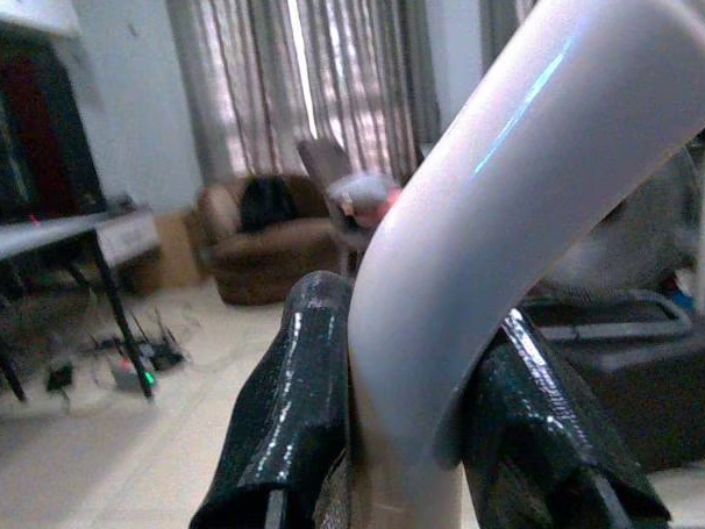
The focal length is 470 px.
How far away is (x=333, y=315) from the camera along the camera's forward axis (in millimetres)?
71

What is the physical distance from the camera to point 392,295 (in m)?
0.07

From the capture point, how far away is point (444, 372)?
6.5cm

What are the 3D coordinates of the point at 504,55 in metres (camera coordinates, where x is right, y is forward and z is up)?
(0.021, 0.064, 0.029)

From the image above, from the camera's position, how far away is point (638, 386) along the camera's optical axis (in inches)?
35.73

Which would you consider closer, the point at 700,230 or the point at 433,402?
the point at 433,402

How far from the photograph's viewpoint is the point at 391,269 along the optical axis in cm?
6.5

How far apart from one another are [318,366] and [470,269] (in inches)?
0.92

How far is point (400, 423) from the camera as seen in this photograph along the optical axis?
0.07 meters

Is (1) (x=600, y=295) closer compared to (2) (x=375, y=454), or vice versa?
(2) (x=375, y=454)

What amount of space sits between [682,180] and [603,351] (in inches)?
15.15

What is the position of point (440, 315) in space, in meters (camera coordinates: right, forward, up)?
(0.012, 0.063, -0.007)

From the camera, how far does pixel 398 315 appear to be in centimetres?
6.4

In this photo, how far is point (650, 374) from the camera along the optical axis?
2.972 ft

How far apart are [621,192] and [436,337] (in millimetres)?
31

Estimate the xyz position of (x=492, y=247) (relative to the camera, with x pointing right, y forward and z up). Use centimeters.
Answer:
(1.8, 6.1, 0.2)

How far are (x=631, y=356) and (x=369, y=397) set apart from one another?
1.01 meters

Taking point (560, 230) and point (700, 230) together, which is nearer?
point (560, 230)

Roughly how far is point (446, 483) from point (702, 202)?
132.4 centimetres

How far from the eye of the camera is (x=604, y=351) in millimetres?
935
